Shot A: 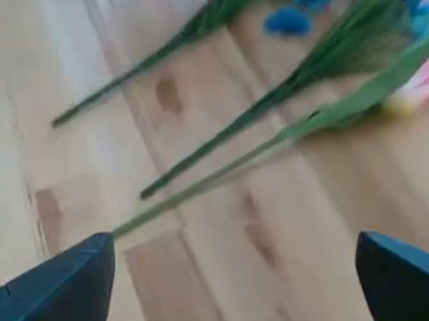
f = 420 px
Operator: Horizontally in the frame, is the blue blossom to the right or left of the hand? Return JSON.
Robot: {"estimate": "right"}
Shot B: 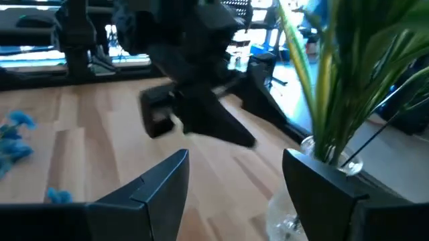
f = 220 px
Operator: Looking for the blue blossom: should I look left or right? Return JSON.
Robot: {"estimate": "left"}
